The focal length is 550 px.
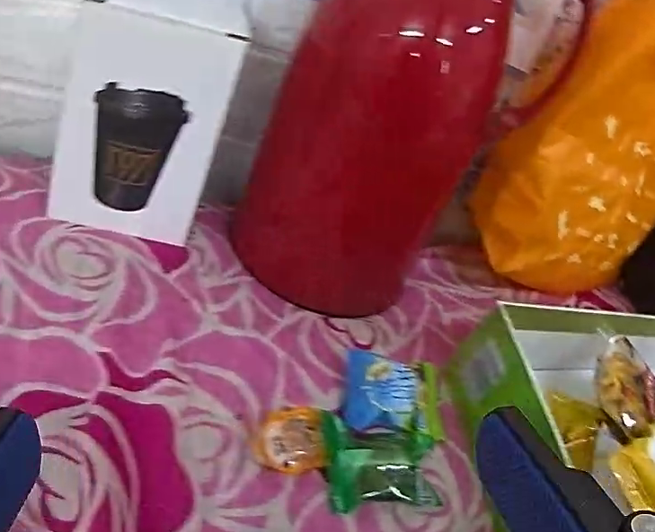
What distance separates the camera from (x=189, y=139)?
0.310 metres

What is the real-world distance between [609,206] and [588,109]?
0.120 meters

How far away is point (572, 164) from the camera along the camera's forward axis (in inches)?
14.39

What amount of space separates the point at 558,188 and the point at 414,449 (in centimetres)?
21.2

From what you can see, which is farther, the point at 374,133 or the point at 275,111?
the point at 275,111

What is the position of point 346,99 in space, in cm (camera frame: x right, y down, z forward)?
(1.2, -9.2, 29.8)

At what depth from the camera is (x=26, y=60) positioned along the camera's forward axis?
0.342 meters

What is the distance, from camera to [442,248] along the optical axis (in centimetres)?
47.5

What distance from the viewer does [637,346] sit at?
0.416m

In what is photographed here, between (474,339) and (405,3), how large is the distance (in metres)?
0.200

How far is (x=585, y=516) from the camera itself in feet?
0.254

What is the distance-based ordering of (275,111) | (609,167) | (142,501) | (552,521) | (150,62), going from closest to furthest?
(552,521) < (142,501) < (150,62) < (275,111) < (609,167)

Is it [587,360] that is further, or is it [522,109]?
[587,360]

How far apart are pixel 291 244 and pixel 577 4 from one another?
0.293 m

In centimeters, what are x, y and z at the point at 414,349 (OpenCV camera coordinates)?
(5.8, 5.5, 36.2)

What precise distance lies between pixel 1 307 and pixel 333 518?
0.202m

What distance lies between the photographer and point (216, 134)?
31.2 centimetres

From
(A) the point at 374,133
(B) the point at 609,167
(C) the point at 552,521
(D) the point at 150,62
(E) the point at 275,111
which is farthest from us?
(B) the point at 609,167

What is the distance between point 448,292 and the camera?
430mm

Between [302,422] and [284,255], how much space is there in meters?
0.122

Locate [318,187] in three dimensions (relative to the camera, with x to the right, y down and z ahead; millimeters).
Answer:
(-5, -47, 329)

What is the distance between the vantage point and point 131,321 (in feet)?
0.924
